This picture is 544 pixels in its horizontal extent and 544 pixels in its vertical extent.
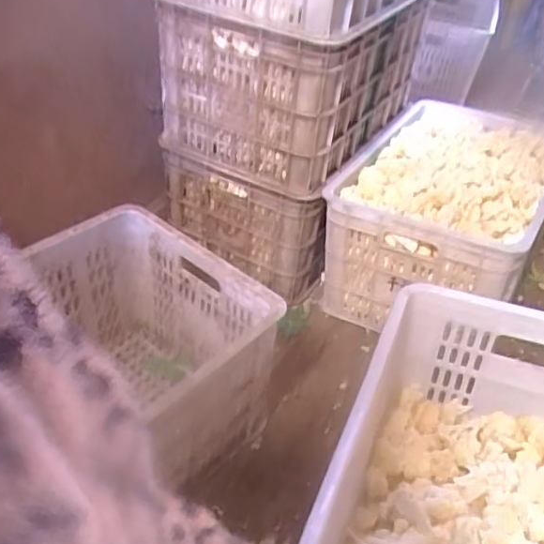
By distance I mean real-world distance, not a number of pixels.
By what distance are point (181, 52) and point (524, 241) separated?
68.0cm

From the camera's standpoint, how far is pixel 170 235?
964 millimetres

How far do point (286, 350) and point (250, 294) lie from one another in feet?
1.145

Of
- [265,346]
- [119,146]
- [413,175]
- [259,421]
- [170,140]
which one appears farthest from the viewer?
[119,146]

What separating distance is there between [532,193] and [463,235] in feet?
0.747

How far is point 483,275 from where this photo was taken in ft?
3.252

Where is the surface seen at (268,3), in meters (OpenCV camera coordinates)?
(-0.005, -0.427, 0.946)

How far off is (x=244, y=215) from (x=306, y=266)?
16.9cm

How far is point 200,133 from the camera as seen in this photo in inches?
44.85

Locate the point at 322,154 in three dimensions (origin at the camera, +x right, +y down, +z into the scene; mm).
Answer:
(88, -206, 1035)

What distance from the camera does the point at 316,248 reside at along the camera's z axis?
4.021ft

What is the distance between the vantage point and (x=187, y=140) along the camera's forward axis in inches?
46.09

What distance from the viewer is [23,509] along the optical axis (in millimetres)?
132

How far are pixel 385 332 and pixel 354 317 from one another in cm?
51.3

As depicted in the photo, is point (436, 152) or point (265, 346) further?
point (436, 152)

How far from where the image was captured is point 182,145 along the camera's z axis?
119.3cm

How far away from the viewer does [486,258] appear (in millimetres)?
969

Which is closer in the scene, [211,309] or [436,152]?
[211,309]

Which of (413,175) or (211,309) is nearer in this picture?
(211,309)

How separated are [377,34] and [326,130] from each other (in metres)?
0.182

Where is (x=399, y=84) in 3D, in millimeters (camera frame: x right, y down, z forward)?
(255, -376, 1195)

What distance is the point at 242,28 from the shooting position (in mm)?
971

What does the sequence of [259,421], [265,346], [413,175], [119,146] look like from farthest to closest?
[119,146]
[413,175]
[259,421]
[265,346]
